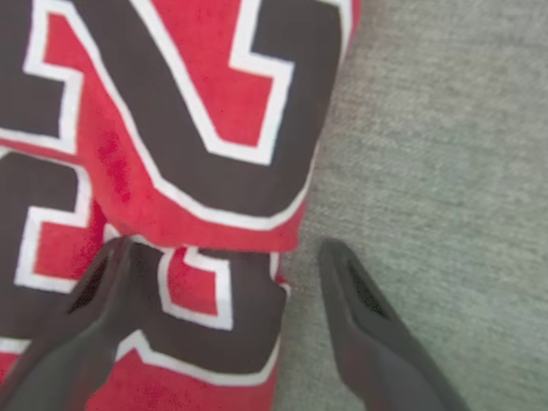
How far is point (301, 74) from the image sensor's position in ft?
0.252

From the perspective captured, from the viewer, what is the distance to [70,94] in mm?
78

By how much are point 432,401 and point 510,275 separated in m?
0.036

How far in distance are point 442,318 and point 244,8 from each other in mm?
71

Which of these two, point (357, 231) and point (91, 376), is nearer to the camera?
point (91, 376)

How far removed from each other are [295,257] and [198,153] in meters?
0.036

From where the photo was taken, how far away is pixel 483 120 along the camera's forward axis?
0.090 m

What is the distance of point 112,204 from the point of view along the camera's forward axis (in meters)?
0.085

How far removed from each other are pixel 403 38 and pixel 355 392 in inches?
2.58

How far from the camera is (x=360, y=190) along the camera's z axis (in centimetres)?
9.8

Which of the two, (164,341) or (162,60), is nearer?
(162,60)

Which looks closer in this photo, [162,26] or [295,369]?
[162,26]

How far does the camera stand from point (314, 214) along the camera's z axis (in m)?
0.101

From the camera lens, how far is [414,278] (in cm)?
9.8

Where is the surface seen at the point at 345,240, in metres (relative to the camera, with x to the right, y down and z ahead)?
(0.015, 0.007, 0.100)

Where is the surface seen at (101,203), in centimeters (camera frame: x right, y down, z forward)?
(-3.3, 0.0, 8.6)

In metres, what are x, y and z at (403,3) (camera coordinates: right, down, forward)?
(0.024, -0.038, 0.090)

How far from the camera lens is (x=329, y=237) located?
0.101 m

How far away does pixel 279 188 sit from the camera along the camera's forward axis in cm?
8.1

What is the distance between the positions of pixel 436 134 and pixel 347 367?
1.82 inches

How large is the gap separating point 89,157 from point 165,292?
3.2 centimetres
